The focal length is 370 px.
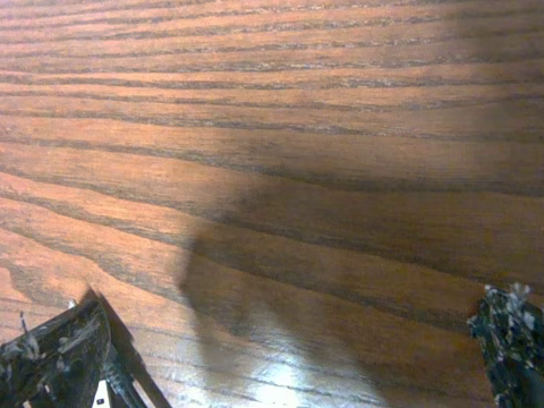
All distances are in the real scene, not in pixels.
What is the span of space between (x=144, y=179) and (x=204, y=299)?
49mm

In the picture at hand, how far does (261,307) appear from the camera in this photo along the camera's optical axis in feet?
0.380

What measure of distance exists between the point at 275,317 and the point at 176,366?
1.53 inches

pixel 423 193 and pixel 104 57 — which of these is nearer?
pixel 423 193

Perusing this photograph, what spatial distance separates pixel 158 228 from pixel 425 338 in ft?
0.304

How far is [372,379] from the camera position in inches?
4.05

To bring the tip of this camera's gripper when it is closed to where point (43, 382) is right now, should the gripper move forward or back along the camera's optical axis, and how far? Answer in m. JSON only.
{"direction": "back", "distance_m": 0.022}

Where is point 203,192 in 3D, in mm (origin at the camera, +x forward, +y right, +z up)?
(127, -23, 4)

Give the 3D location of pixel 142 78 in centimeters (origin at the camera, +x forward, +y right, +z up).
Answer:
(14.2, -5.0, 4.8)

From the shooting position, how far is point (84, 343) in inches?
3.38

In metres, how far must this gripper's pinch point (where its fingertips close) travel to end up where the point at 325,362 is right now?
0.022

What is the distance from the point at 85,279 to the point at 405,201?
0.116 meters

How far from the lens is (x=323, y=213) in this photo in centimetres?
11.3

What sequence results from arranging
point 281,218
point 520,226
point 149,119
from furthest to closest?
1. point 149,119
2. point 281,218
3. point 520,226

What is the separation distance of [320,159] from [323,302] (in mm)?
44

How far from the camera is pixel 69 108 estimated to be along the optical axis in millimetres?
152

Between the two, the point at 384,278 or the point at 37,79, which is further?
the point at 37,79

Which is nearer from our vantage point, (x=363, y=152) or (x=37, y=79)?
(x=363, y=152)

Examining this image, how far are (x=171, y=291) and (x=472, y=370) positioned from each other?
0.307 feet

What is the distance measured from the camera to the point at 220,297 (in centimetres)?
12.0

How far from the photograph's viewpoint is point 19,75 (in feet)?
0.537

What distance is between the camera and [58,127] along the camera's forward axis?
6.00 inches

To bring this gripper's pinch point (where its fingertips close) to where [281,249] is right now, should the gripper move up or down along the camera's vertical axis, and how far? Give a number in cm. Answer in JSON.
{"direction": "up", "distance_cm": 2.0}

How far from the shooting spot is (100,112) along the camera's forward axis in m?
0.146

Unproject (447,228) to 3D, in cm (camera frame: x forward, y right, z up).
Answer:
(10.2, 4.9, -0.7)

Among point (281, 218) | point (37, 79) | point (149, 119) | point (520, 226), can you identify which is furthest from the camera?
point (37, 79)

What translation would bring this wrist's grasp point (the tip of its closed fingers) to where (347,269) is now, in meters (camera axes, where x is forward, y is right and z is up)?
(0.014, 0.020, 0.015)
